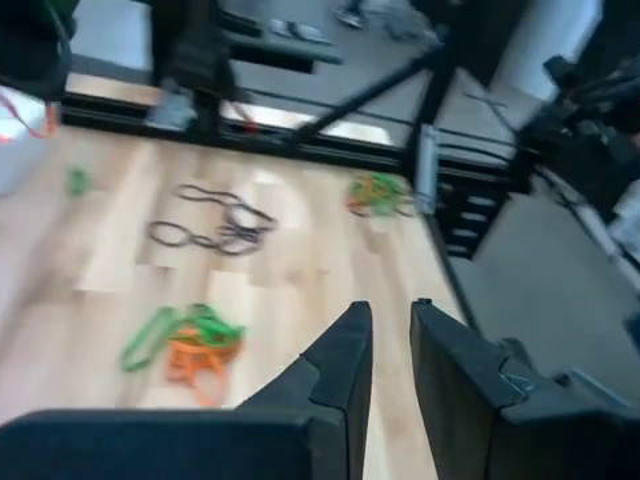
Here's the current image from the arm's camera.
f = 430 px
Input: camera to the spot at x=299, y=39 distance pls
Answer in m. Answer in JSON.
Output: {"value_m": 1.050}
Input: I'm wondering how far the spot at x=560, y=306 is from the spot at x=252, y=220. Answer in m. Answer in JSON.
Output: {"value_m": 1.893}
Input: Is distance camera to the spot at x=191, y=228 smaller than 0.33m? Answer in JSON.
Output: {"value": false}
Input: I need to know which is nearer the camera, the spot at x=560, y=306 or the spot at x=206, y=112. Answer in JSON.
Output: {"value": "spot at x=206, y=112"}
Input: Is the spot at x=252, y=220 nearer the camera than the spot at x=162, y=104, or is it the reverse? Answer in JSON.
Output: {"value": "spot at x=252, y=220"}
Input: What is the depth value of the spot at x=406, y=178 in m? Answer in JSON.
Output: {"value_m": 0.790}
